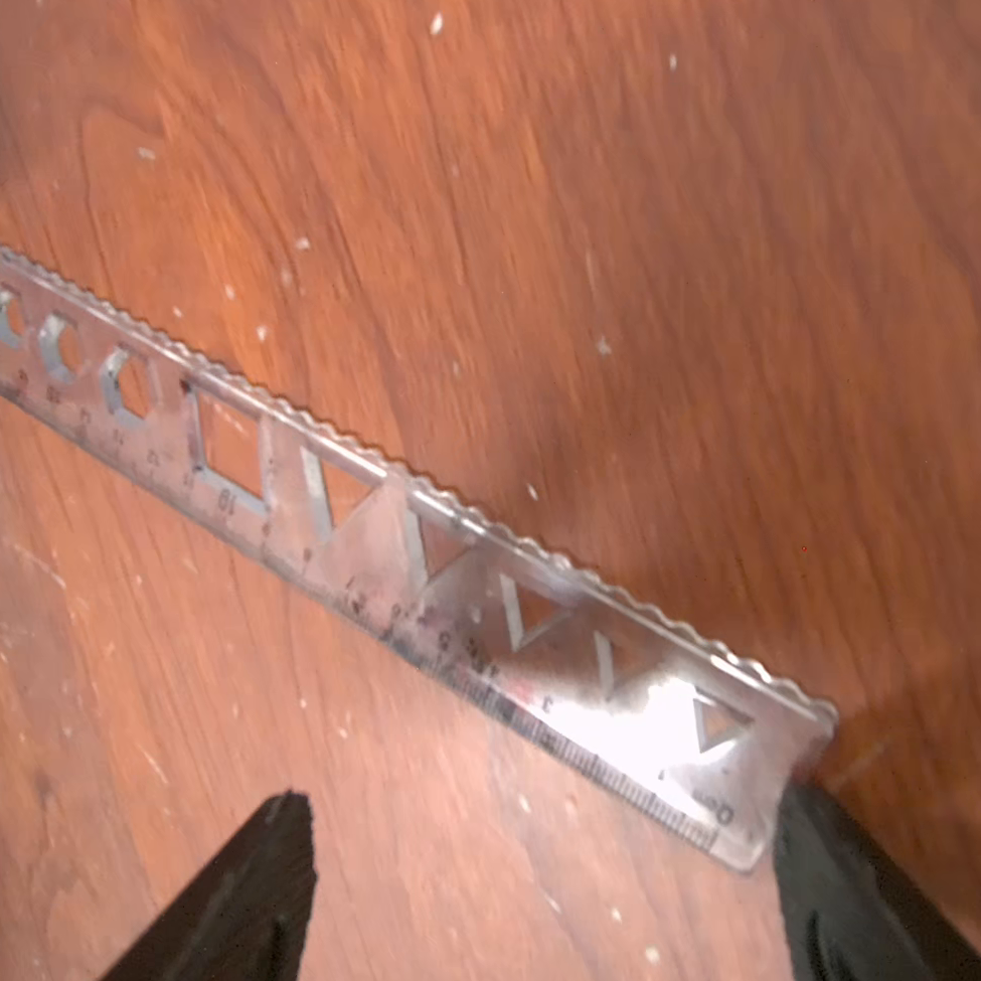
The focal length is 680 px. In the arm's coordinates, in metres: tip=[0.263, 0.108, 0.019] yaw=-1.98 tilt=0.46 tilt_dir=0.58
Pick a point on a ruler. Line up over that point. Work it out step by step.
Ruler: pixel (672, 718)
Where the gripper would land: (591, 789)
Offset right in the image ≈ 0.012 m
Offset up in the image ≈ 0.015 m
Image right, in the arm's axes = (cos(yaw), sin(yaw)) = (cos(-1.98), sin(-1.98)) = (-0.398, -0.917)
Image up, in the arm's axes = (-sin(yaw), cos(yaw)) = (0.917, -0.398)
Move = offset right × image right + offset up × image up = 0.012 × (-0.398, -0.917) + 0.015 × (0.917, -0.398) = (0.009, -0.017) m
New position = tip + move = (0.263, 0.108) + (0.009, -0.017) = (0.272, 0.091) m
Distance to move = √(0.009² + (-0.017)²) = 0.019 m
Lined up already (within 0.02 m)? 0.019 < 0.02, so yes
